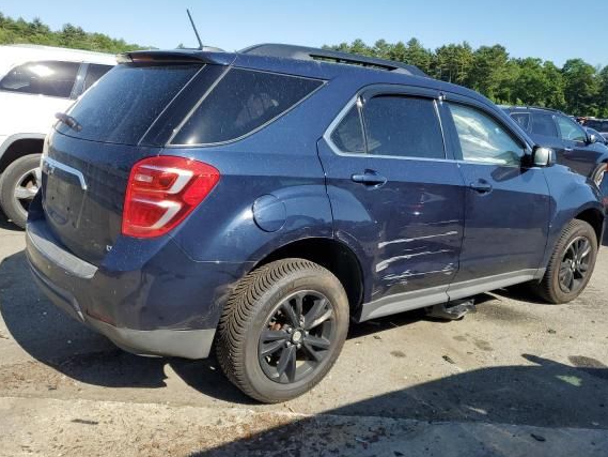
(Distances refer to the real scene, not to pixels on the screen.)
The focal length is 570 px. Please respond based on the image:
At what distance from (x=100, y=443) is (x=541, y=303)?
154 inches

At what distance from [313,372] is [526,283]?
2.73 metres

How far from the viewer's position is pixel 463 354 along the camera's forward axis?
395 cm

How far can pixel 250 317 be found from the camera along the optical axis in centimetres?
282

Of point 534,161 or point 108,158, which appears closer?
point 108,158

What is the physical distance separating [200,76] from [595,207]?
12.5ft

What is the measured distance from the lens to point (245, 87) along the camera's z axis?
2.89 metres

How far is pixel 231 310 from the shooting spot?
9.24 feet

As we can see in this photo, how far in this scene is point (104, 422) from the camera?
9.35ft

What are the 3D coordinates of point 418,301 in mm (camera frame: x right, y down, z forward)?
(733, 465, 3689)

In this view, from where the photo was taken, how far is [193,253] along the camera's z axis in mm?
2596

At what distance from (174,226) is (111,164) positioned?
1.52 feet

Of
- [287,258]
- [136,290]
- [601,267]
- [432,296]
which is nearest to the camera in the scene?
[136,290]

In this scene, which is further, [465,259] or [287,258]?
[465,259]

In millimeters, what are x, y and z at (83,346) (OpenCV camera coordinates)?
(-1396, 745, 3656)

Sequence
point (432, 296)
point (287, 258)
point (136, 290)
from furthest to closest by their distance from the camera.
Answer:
point (432, 296)
point (287, 258)
point (136, 290)

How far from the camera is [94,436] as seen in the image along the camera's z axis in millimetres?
2728

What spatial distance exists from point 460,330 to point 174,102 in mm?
2785

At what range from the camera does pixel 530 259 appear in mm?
4483

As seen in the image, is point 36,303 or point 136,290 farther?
point 36,303

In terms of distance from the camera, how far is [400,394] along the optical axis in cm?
334

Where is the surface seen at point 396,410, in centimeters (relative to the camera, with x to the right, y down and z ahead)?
(51, 99, 315)

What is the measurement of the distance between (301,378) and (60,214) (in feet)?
5.20
